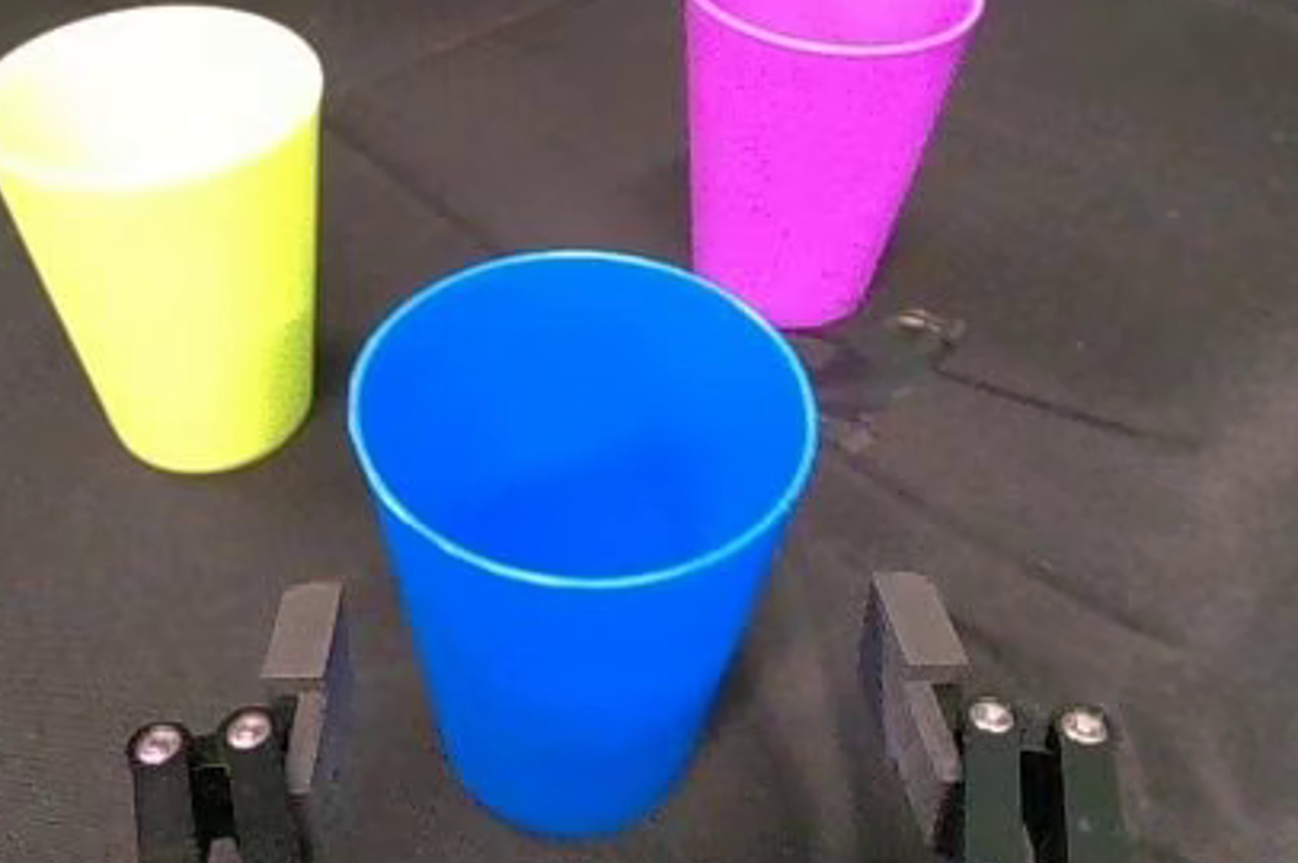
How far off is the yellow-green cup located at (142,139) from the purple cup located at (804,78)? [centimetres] ~14cm.
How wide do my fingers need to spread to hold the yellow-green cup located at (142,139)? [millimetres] ~56mm.
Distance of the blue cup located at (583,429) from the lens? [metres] ~0.22m.
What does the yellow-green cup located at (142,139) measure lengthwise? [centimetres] ~9cm.
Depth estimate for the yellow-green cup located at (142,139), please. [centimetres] ~26cm.
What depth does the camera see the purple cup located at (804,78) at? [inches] ~10in.
